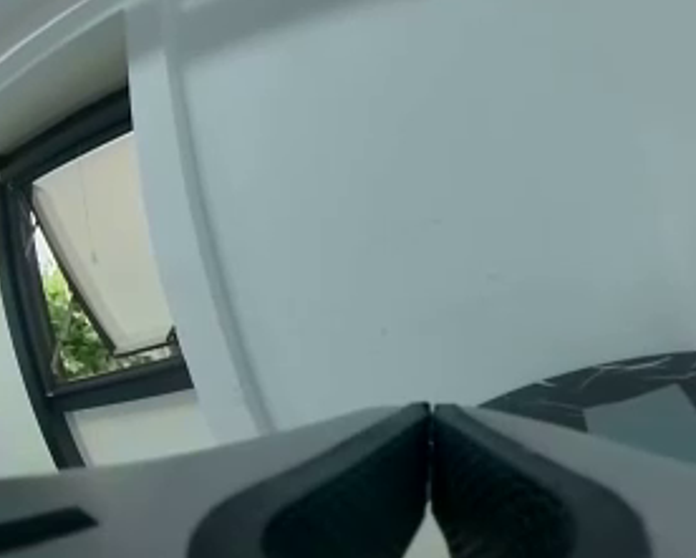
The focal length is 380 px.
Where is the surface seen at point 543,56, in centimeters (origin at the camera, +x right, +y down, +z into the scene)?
(40.3, -47.0, 64.3)

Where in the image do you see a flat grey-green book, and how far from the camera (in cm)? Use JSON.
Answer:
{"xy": [659, 427], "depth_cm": 39.0}

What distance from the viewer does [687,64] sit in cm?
39.4

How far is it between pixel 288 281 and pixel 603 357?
676 mm

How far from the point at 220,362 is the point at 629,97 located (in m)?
1.021

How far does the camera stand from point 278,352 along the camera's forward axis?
0.809 metres

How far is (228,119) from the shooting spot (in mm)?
783

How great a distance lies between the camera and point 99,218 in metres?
1.369

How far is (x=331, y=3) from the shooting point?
0.717 meters

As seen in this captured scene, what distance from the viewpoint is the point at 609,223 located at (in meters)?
0.655

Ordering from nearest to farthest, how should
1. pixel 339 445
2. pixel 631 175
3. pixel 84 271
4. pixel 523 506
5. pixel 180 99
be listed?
pixel 523 506, pixel 339 445, pixel 631 175, pixel 180 99, pixel 84 271

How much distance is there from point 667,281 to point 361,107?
76.3cm

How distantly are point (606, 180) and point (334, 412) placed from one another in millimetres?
751

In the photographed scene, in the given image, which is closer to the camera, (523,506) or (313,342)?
(523,506)

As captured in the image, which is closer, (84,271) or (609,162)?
(609,162)

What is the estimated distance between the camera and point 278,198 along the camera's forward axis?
0.777m

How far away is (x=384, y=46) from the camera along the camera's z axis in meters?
0.706

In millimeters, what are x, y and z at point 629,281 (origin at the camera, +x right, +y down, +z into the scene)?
(579, 25, 658)
